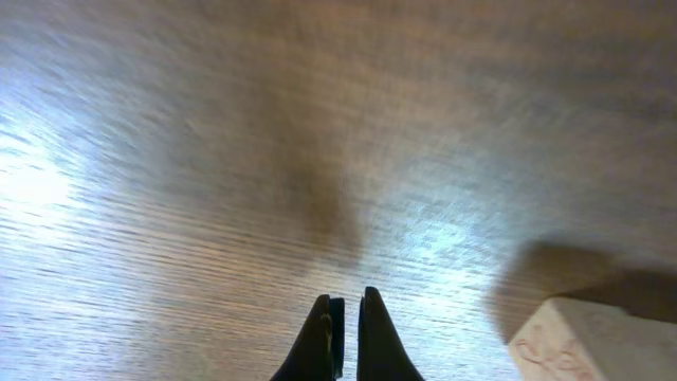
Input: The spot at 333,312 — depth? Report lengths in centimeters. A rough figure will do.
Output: 9 centimeters
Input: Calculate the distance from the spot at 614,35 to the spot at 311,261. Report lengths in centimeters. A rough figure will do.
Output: 9 centimeters
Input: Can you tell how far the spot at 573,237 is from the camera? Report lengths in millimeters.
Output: 99 millimeters
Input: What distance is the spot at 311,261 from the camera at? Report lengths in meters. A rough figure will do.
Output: 0.10 meters
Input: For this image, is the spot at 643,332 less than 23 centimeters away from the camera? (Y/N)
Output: Y
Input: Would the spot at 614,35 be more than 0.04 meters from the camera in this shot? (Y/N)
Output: Y
